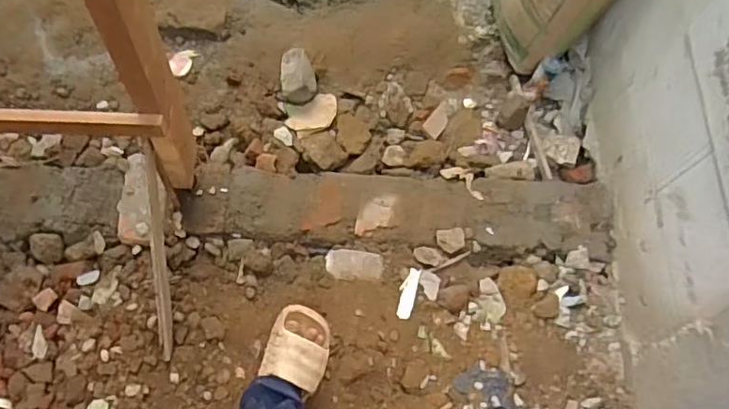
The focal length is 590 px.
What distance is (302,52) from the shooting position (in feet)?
5.316

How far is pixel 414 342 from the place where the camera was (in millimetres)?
1345

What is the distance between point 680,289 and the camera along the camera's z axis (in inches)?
47.46

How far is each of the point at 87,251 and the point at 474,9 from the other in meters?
1.236

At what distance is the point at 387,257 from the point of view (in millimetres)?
1417

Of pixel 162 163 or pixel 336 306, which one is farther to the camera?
pixel 336 306

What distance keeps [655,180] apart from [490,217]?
35.8 centimetres

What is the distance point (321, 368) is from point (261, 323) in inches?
8.94

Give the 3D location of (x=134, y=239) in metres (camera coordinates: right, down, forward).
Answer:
(-0.545, 0.083, 1.363)

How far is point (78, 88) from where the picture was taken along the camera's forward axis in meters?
1.569

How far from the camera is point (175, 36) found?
1.682 m

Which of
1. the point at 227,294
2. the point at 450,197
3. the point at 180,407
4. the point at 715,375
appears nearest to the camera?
the point at 715,375

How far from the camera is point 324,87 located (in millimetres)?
1644

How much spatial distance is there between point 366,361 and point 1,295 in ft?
2.800

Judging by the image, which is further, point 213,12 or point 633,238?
point 213,12

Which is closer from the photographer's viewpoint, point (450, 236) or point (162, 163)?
point (162, 163)

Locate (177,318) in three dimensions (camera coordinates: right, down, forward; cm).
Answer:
(-42.3, 25.7, 130.0)

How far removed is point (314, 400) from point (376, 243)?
1.281 ft

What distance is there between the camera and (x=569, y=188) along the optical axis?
1523mm

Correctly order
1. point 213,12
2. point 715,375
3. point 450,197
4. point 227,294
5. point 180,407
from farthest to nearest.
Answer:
point 213,12
point 450,197
point 227,294
point 180,407
point 715,375

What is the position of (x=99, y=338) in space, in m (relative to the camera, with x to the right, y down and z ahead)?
(-0.589, 0.297, 1.264)

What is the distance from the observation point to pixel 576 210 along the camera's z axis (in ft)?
4.914

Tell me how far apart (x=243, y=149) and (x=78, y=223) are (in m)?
0.448
